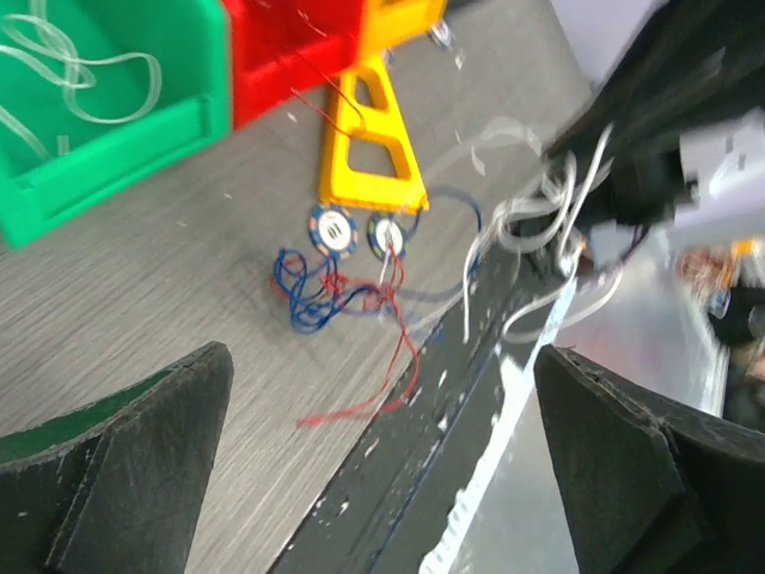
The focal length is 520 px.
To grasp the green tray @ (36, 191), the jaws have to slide left.
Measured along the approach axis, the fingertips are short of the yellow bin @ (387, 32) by twelve inches.
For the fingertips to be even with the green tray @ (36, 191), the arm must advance three inches.
